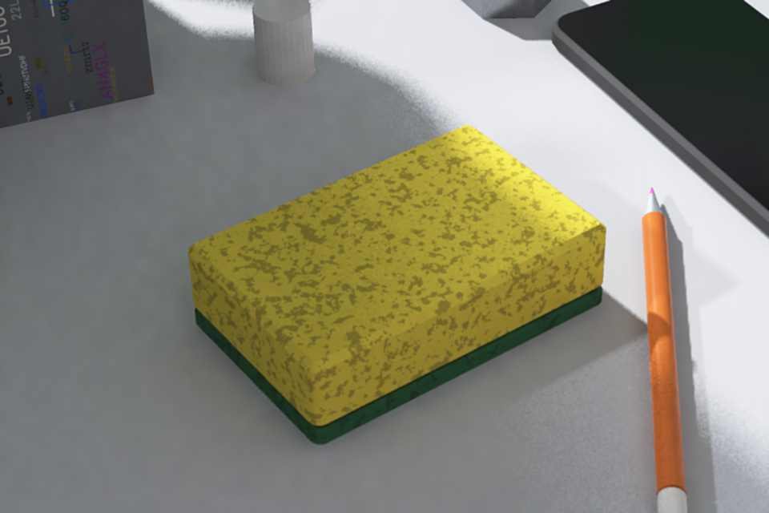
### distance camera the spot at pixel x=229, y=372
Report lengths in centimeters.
Around 52.0 centimetres.

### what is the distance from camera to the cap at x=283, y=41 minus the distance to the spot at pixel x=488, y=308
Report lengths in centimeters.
The gap is 11.3 centimetres.

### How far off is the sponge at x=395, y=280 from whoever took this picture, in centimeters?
50.4 centimetres, roughly.

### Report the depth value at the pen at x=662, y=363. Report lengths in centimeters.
Its depth is about 50.7 centimetres.

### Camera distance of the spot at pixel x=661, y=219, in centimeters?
Looks like 55.8 centimetres.

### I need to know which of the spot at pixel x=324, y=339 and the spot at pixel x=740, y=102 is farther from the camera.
The spot at pixel x=740, y=102 is deeper.

